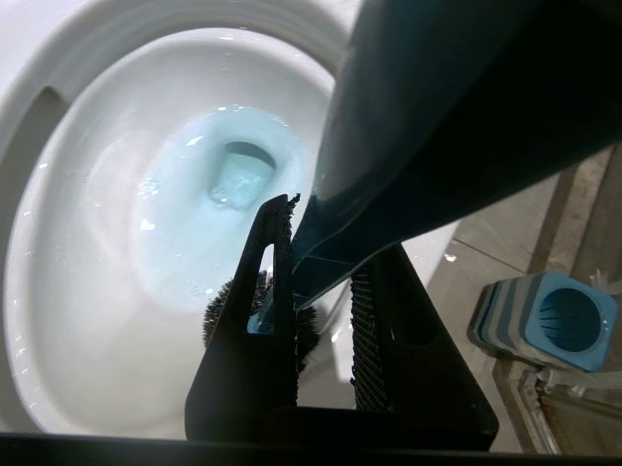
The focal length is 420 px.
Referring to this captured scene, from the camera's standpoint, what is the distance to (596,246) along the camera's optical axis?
678 mm

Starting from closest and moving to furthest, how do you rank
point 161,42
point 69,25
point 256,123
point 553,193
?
point 69,25 < point 161,42 < point 256,123 < point 553,193

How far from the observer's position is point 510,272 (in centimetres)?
69.3

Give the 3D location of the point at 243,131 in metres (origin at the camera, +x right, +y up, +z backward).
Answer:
(-0.072, 0.107, -0.437)

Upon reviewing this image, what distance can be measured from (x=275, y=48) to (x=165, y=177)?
17.0 centimetres

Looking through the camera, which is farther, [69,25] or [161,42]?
[161,42]

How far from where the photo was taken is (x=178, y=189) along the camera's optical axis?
0.432 m

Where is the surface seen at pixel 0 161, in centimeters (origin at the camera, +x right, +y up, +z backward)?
(-23.1, 5.3, -29.0)

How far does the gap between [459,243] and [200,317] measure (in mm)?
457

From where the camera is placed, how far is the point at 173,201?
0.429 metres

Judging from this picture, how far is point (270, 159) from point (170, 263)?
151 millimetres

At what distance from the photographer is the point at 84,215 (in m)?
0.370

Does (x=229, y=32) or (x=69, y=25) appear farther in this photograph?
(x=229, y=32)

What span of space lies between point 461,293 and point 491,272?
0.062 m

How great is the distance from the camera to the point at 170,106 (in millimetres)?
395

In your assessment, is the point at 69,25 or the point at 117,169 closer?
the point at 69,25

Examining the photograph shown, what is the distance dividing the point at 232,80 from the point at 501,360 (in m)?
0.571

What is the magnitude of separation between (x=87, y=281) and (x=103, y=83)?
6.99 inches

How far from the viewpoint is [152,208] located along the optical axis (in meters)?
0.415

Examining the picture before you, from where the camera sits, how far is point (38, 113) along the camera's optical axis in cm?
30.7

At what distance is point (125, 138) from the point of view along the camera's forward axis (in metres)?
0.382

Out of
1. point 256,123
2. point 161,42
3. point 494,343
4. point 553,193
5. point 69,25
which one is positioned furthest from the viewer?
point 553,193

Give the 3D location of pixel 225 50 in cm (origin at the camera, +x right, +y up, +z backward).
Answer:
(-7.6, 16.1, -36.2)
